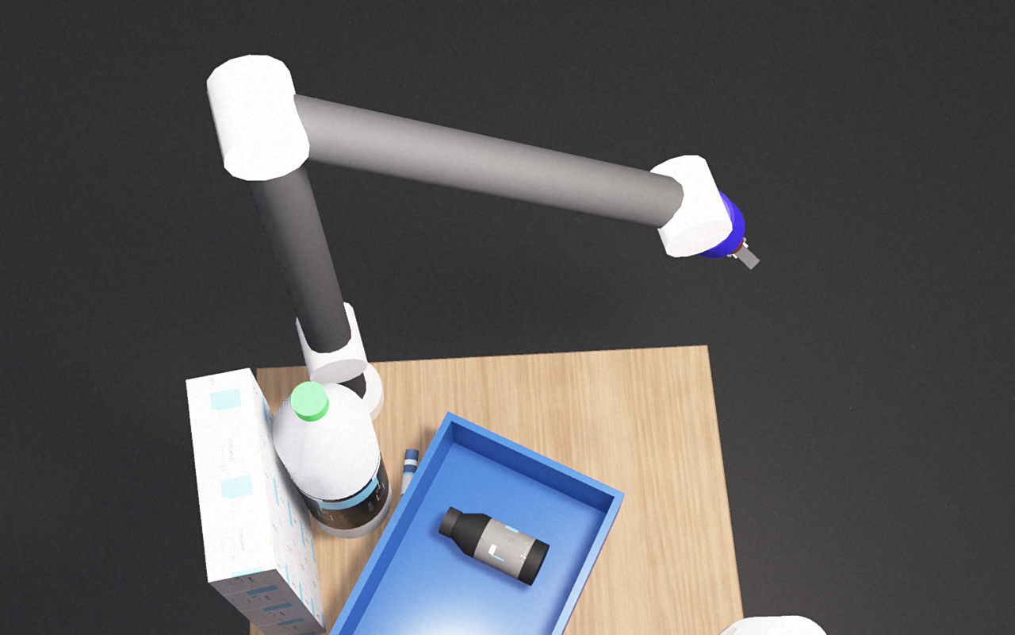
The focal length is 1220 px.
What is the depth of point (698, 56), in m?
2.297
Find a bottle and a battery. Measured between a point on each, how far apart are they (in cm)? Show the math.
Bottle: pixel (496, 544), depth ≈ 123.2 cm
Battery: pixel (409, 467), depth ≈ 129.9 cm
Offset in the image plane ≈ 11.5 cm
Depth offset = 129.9 - 123.2 = 6.7 cm
Total distance = sqrt(offset in the image plane^2 + depth offset^2) = sqrt(11.5^2 + 6.7^2) = 13.3 cm
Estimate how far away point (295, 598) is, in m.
1.071
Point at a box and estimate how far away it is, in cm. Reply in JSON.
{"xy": [251, 509], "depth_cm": 98.0}
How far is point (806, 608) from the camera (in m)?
1.886
